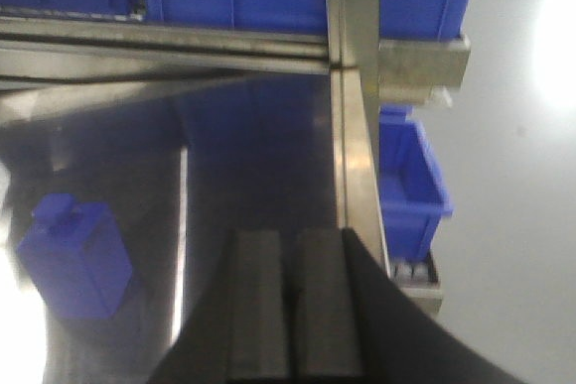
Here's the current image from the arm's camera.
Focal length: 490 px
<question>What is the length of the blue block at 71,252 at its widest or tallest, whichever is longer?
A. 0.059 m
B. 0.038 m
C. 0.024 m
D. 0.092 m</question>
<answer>D</answer>
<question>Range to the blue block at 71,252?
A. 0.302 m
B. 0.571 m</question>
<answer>A</answer>
